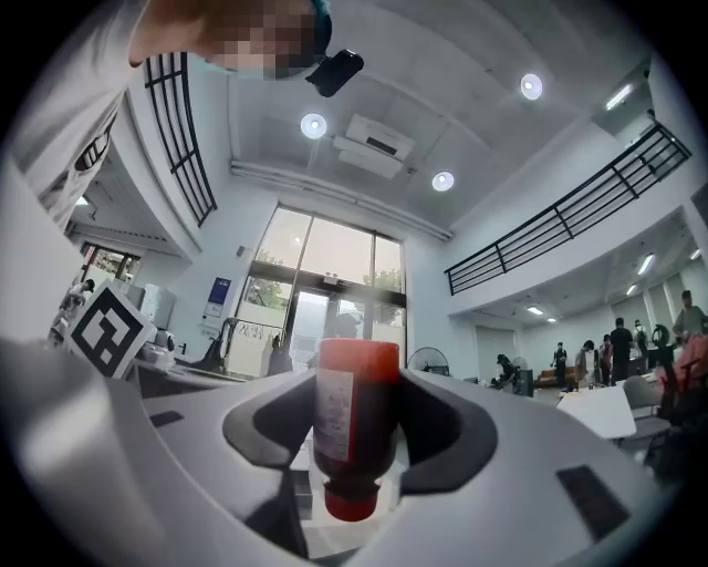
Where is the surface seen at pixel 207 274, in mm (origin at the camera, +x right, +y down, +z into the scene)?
(-2612, -240, 2327)

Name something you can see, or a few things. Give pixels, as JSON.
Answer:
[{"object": "bottle", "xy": [351, 426]}]

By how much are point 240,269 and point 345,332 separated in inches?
90.48

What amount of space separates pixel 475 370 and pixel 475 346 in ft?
2.24

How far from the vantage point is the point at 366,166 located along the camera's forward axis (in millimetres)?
3358

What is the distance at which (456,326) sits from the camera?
400.9 cm

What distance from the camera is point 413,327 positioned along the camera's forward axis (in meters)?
3.55

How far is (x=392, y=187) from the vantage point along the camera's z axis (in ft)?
14.16

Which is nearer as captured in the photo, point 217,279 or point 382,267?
point 217,279

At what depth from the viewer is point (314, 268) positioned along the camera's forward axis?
3.48 m

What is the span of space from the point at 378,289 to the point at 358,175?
309.9cm

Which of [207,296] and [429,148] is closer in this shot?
[207,296]

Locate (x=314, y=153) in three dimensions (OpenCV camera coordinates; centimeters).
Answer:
(-96.5, -303.8, 311.5)

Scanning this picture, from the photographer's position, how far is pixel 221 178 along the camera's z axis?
2.62m

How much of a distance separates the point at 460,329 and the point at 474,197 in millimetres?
3712

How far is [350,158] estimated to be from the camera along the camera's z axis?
320.5 cm

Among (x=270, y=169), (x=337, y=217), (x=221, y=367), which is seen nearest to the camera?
(x=221, y=367)

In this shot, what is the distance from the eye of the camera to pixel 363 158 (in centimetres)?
318.1
